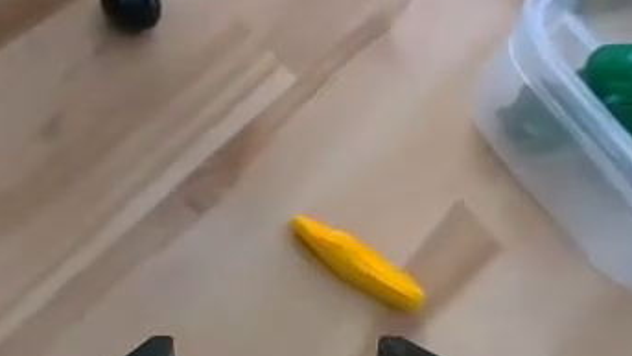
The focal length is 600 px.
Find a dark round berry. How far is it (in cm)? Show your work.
Location: (131, 2)
Endpoints: (102, 1), (159, 1)
Apparent size = 159 - 102 = 57 px
Actual size ≈ 2.3 cm
Distance from the camera = focal length * actual size / apparent size = 600 * 2.3 / 57 = 24.2 cm
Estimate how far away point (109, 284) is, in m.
0.229
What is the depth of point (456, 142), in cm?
29.7
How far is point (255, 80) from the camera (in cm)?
27.1
